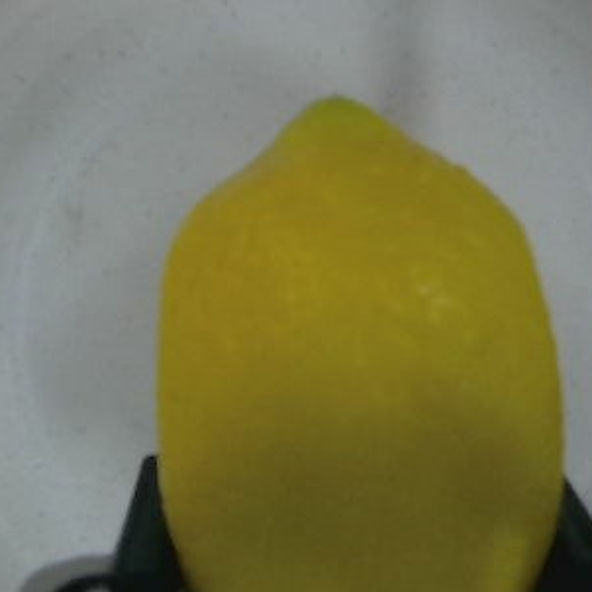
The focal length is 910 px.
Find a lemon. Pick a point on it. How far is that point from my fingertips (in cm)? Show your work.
Where the fingertips would meet: at (345, 500), depth ≈ 16.0 cm
Lemon: at (359, 396), depth ≈ 11.5 cm
Forward = object depth - fingertip depth = 11.5 - 16.0 = -4.5 cm
Right of the fingertips ≈ -0.2 cm
Down from the fingertips ≈ -2.9 cm
Distance = √(forward² + right² + down²) = √((-4.5)² + (-0.2)² + (-2.9)²) = 5.4 cm
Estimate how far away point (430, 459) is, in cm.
11.5
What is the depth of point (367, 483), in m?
0.116
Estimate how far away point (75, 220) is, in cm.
16.7
